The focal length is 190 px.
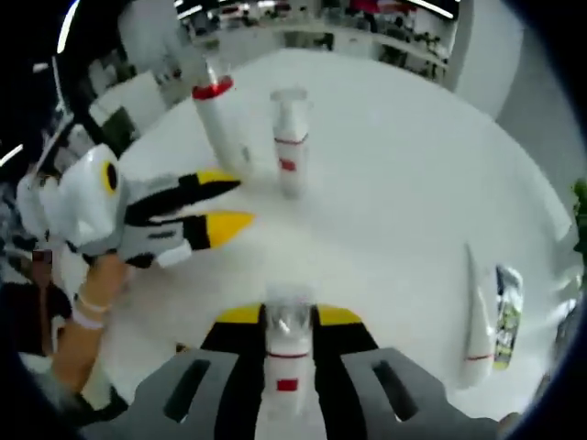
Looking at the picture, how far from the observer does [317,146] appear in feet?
0.707

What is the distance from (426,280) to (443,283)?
2.0 cm

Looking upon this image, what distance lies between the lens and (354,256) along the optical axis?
14.9cm

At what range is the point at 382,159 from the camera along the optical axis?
0.201 meters

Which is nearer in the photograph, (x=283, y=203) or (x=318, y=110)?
(x=283, y=203)

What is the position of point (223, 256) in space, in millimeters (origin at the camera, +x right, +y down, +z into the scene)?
(-57, 30, 155)

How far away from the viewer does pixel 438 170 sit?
19.2 cm

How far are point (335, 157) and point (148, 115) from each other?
6.281 feet

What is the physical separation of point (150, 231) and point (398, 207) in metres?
0.213

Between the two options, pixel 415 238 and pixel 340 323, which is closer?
pixel 340 323

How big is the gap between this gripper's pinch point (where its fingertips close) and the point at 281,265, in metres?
0.035

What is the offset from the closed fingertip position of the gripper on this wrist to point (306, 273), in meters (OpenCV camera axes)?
(0.000, -0.015, 0.016)

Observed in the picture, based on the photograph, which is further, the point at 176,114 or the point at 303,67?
the point at 303,67

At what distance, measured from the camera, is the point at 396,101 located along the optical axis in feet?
0.933

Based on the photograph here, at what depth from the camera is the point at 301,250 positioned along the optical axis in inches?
6.07

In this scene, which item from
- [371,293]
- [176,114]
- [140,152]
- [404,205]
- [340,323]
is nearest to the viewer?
[340,323]

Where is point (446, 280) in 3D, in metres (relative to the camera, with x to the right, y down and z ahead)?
(0.139, 0.055, 0.128)

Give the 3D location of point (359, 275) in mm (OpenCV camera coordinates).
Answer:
(53, 43, 140)

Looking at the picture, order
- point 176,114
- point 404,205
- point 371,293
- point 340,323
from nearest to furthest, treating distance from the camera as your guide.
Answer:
point 340,323
point 371,293
point 404,205
point 176,114

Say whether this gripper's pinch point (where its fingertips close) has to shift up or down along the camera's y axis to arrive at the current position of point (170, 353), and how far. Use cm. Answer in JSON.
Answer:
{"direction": "down", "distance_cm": 5.5}

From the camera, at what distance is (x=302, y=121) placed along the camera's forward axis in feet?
0.394

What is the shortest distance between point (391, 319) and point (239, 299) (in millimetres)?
117

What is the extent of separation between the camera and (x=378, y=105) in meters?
0.270

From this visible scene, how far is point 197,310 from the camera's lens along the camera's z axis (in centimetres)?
13.1

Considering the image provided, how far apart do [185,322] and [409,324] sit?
0.178 m

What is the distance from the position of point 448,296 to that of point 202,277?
0.216m

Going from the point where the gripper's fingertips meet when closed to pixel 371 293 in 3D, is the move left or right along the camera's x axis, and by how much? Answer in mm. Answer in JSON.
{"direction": "right", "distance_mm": 50}
